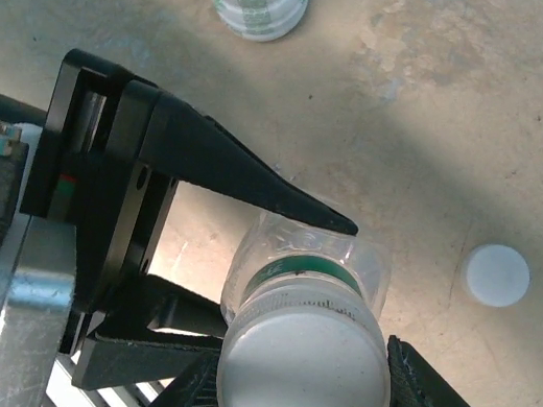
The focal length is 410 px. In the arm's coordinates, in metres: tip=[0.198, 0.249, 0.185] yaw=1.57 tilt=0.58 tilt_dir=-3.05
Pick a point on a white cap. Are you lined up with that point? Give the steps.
White cap: at (305, 388)
Going straight down, the gripper lands at: (305, 367)
Offset right in the picture ≈ 0.001 m
Offset up in the picture ≈ -0.003 m
Picture right, in the arm's axes = (cos(yaw), sin(yaw)) = (cos(1.57), sin(1.57)) = (0.001, 1.000)
Picture up, in the arm's axes = (-sin(yaw), cos(yaw)) = (-1.000, 0.001)
Move = offset right × picture right + offset up × picture up = 0.001 × (0.001, 1.000) + (-0.003) × (-1.000, 0.001) = (0.003, 0.001) m
Target = tip + move = (0.198, 0.249) + (0.003, 0.001) = (0.201, 0.250) m
Distance to move = √(0.003² + 0.001²) = 0.003 m
Lined up (within 0.02 m)? 0.003 < 0.02, so yes
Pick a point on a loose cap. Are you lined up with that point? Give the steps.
Loose cap: at (495, 274)
Going straight down, the gripper lands at: (305, 367)
Offset right in the picture ≈ 0.109 m
Offset up in the picture ≈ 0.018 m
Picture right, in the arm's axes = (cos(yaw), sin(yaw)) = (cos(1.57), sin(1.57)) = (0.001, 1.000)
Picture up, in the arm's axes = (-sin(yaw), cos(yaw)) = (-1.000, 0.001)
Move = offset right × picture right + offset up × picture up = 0.109 × (0.001, 1.000) + 0.018 × (-1.000, 0.001) = (-0.018, 0.109) m
Target = tip + move = (0.198, 0.249) + (-0.018, 0.109) = (0.180, 0.358) m
Distance to move = √((-0.018)² + 0.109²) = 0.110 m
Lined up (within 0.02 m)? 0.110 ≥ 0.02, so no
